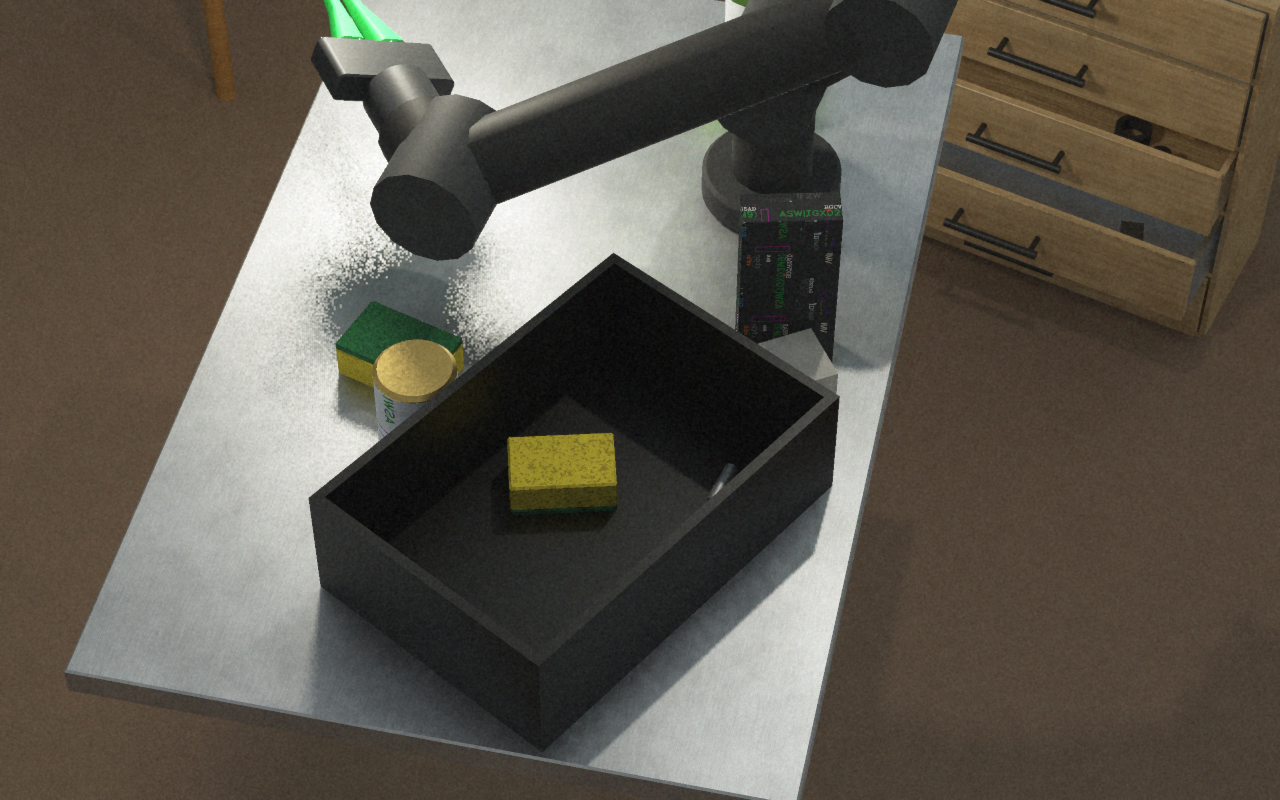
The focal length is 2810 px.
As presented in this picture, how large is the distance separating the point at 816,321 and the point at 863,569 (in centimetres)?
97.4

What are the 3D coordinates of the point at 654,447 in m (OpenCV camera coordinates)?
(0.013, 0.043, 2.525)

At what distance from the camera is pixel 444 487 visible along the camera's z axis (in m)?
2.485

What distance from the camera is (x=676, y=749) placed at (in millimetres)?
2313

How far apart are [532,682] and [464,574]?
0.209 metres

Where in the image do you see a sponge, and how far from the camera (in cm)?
[562, 474], 245.6 cm

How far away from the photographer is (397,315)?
8.471 ft

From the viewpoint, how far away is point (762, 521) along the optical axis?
2.419m

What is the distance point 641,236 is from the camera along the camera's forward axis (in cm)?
270.6

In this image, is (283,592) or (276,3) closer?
(283,592)

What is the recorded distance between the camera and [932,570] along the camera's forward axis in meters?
3.474

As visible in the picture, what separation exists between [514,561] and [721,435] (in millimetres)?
232

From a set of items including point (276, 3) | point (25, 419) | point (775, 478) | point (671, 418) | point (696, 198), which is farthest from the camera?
point (276, 3)

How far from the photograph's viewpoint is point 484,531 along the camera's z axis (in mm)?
2461

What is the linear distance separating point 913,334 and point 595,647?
1.531 metres

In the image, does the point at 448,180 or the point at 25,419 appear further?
the point at 25,419

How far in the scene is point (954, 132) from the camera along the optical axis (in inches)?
142.73

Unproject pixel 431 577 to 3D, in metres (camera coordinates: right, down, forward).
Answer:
(-0.169, 0.144, 2.280)
